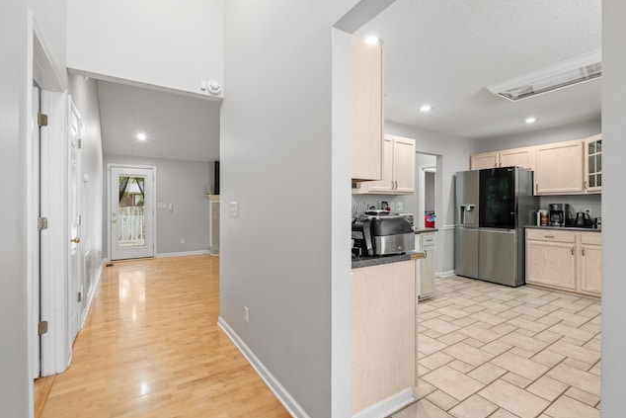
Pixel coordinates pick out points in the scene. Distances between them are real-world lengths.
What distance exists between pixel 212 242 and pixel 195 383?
557cm

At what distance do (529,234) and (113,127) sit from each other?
725cm

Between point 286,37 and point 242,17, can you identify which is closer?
point 286,37

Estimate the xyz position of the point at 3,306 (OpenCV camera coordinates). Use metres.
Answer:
(-1.15, 0.36, 1.12)

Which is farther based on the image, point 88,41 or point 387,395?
point 88,41

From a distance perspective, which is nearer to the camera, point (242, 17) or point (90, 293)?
point (242, 17)

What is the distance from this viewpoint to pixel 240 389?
200 centimetres

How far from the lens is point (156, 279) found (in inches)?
194

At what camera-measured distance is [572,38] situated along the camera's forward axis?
2297 mm

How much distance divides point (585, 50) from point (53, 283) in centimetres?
450

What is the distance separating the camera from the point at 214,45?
279 cm

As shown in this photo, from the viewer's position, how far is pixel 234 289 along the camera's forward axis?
106 inches

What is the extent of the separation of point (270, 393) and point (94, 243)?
12.5 feet

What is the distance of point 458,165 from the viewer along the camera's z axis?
547cm

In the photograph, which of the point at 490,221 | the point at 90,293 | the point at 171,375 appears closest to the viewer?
the point at 171,375

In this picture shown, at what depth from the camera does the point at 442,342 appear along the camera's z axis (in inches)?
108

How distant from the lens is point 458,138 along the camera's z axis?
5.48 m

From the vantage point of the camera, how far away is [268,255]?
2109 mm

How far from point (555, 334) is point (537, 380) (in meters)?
1.09

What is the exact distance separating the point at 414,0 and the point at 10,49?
213cm

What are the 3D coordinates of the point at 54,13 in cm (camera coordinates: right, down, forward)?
(-158, -119, 184)

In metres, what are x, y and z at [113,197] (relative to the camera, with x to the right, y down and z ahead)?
(-4.26, -0.25, 6.41)

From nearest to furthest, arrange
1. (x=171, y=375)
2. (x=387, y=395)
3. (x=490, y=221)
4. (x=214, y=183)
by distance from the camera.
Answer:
(x=387, y=395) → (x=171, y=375) → (x=490, y=221) → (x=214, y=183)
